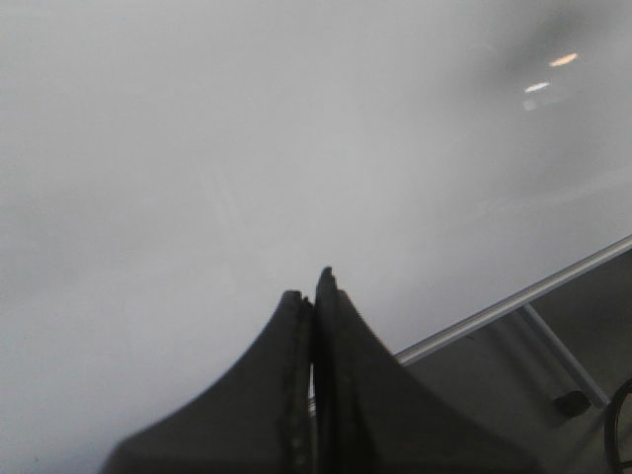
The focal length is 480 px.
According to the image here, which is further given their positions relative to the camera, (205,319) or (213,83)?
(205,319)

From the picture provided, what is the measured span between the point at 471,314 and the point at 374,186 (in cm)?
18.9

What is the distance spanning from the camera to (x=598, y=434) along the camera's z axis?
1066 mm

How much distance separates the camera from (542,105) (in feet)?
1.299

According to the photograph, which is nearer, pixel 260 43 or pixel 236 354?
pixel 260 43

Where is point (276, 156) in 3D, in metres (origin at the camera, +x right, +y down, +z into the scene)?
(-0.026, -0.037, 0.303)

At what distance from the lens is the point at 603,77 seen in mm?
421

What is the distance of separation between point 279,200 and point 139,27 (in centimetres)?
12.7

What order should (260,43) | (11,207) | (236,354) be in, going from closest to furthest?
(11,207) < (260,43) < (236,354)

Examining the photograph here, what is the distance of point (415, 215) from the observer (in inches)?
14.64

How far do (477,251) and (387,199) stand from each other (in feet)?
0.390

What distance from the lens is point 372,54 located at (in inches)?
12.24

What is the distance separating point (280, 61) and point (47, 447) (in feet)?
0.891

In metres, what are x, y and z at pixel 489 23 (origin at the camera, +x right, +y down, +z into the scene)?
(0.122, -0.136, 0.346)

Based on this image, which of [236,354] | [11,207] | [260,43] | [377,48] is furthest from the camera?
[236,354]

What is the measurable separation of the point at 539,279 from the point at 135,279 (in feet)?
1.272

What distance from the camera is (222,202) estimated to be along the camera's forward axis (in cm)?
29.7

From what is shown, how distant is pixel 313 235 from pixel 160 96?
13.5 centimetres

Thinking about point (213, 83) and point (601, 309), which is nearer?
point (213, 83)

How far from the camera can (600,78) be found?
16.51 inches

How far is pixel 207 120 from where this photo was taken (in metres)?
0.277

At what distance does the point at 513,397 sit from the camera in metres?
1.104

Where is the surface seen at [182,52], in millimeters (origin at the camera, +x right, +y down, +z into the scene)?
(-72, -87, 260)
